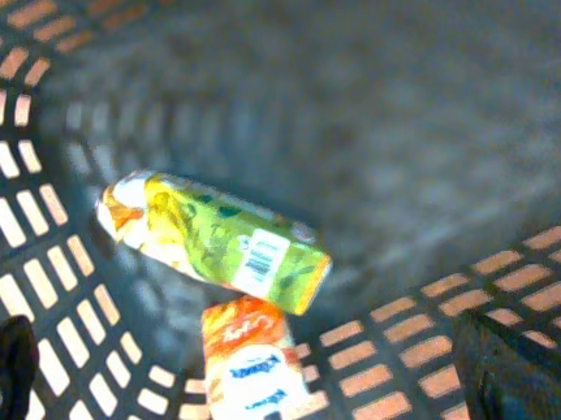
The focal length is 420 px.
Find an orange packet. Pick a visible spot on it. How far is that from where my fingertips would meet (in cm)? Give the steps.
Where the fingertips would meet: at (244, 336), depth ≈ 9.5 cm
Orange packet: at (251, 360), depth ≈ 23.4 cm
Forward = object depth - fingertip depth = 23.4 - 9.5 = 13.9 cm
Right of the fingertips ≈ 0.3 cm
Down from the fingertips ≈ 6.3 cm
Straight-line distance = √(forward² + right² + down²) = √(13.9² + 0.3² + 6.3²) = 15.3 cm
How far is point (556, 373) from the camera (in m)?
0.068
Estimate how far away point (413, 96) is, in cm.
28.3
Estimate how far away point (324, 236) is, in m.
0.289
